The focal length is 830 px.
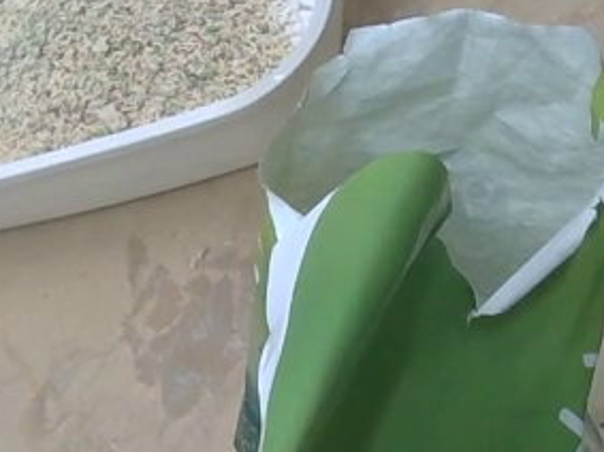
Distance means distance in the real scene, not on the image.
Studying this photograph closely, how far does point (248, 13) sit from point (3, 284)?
0.220m

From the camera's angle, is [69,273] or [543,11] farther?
[69,273]

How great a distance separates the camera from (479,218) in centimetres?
17.9

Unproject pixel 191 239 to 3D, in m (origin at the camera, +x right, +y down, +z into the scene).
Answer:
(-0.062, 0.009, 0.470)

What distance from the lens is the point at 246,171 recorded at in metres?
0.476

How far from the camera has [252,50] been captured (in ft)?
1.654

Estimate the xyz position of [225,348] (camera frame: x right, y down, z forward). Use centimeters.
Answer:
(-4.0, 6.5, 43.2)

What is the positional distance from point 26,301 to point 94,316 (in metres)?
0.052

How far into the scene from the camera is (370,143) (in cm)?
19.5

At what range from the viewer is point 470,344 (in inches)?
6.32

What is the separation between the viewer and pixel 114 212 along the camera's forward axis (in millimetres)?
498

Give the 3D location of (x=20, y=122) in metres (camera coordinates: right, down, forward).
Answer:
(-0.179, -0.064, 0.541)

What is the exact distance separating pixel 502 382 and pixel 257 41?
37.4 cm

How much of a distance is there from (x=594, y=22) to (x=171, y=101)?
0.237 meters

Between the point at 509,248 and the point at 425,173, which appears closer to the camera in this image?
the point at 425,173

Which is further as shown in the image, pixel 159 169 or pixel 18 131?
pixel 18 131

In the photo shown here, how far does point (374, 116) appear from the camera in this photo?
0.197m

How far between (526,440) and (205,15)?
409 millimetres

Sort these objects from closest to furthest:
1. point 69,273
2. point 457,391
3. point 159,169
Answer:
point 457,391, point 159,169, point 69,273

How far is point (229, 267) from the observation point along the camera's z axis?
1.485 feet

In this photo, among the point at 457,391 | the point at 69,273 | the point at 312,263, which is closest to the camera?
the point at 312,263

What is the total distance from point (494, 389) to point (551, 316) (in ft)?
0.072

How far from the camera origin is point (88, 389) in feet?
1.480
